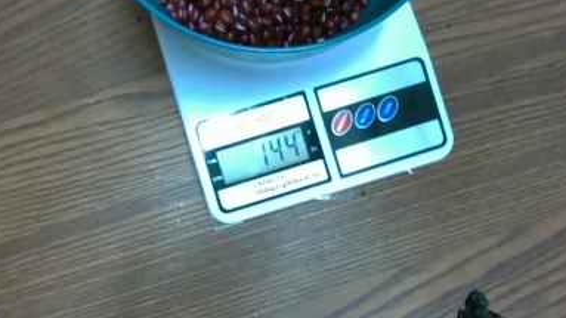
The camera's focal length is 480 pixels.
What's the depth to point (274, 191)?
11.1 inches
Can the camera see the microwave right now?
no
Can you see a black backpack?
no
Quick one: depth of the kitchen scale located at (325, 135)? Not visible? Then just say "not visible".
11.3 inches
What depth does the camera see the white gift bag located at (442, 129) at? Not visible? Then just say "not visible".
not visible
